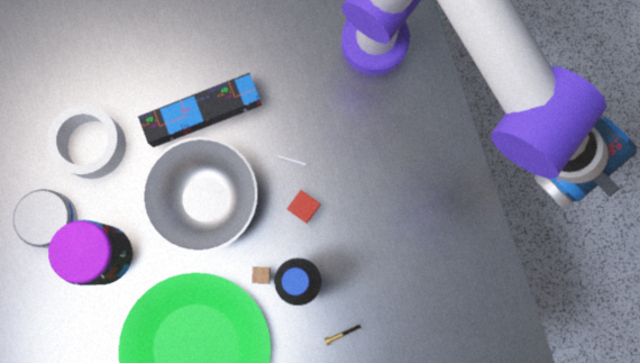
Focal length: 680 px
Operator: Give the depth of the plate @ [193, 351] relative to the camera.
[A] 0.563 m
[B] 1.676 m
[C] 0.972 m
[D] 0.327 m
Robot: C
Operator: For the log: distance between point [194, 238] and the box @ [199, 110]?
[A] 0.187 m
[B] 0.106 m
Robot: A
Operator: Give the depth of the box @ [199, 110] relative to the camera.
[A] 0.575 m
[B] 0.991 m
[C] 1.708 m
Robot: B
Operator: Say how far point [305, 310] is from point [262, 28].
[A] 0.433 m
[B] 0.196 m
[C] 0.291 m
Robot: A
Operator: How far apart, point to point, are the plate @ [193, 351] and the jar @ [90, 253]?
[A] 0.209 m
[B] 0.102 m
Robot: A
Operator: What is the depth value of the jar @ [90, 253]?
[A] 0.483 m
[B] 0.888 m
Robot: B
